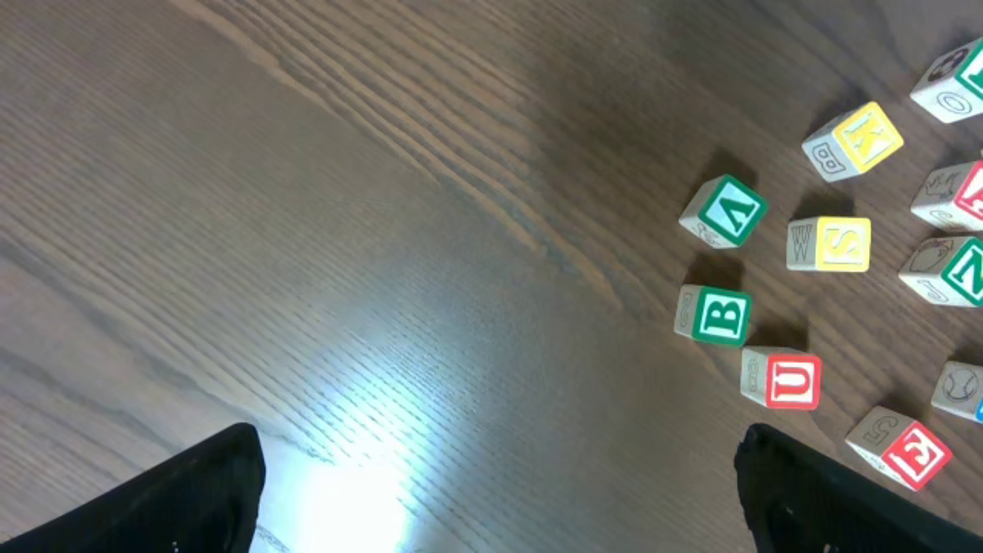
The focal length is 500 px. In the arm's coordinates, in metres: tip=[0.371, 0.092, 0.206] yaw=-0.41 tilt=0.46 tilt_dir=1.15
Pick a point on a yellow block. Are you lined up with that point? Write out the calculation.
Yellow block: pixel (868, 137)
Spot straight below the gripper: (490, 333)
Error right in the picture: about 0.209 m
Error up in the picture: about 0.114 m
Picture right, in the arm's axes = (cos(yaw), sin(yaw)) = (cos(-0.41), sin(-0.41)) = (0.917, -0.399)
Picture up, in the arm's axes = (-sin(yaw), cos(yaw)) = (0.399, 0.917)
Move = error right * picture right + error up * picture up = 0.209 * (0.917, -0.399) + 0.114 * (0.399, 0.917) = (0.237, 0.021) m
Target = tip + move = (0.371, 0.092) + (0.237, 0.021) = (0.608, 0.113) m
Length of the move = sqrt(0.237^2 + 0.021^2) = 0.238 m
Lined up (within 0.02 m)? 0.238 >= 0.02, so no
